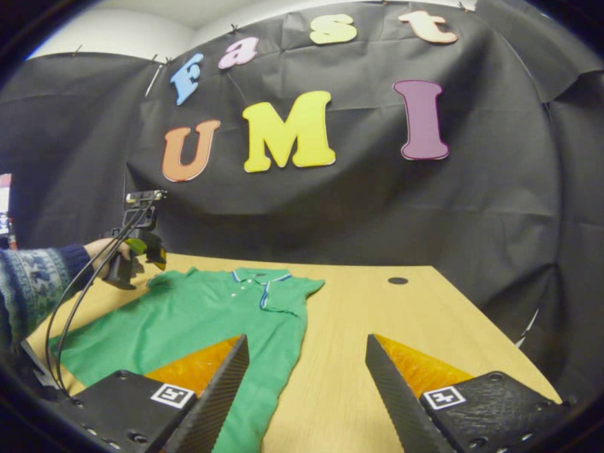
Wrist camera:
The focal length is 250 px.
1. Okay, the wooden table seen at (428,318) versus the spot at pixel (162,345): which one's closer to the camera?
The spot at pixel (162,345) is closest.
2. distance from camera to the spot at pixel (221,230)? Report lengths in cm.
I'd say 90.6 cm.
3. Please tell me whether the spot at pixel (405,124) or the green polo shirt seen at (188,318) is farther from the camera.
The spot at pixel (405,124) is the more distant one.
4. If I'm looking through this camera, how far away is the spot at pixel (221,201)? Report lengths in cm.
Roughly 88.4 cm from the viewpoint.
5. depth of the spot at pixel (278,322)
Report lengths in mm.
Roughly 396 mm from the viewpoint.
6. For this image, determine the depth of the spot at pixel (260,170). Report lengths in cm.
83.2 cm, roughly.
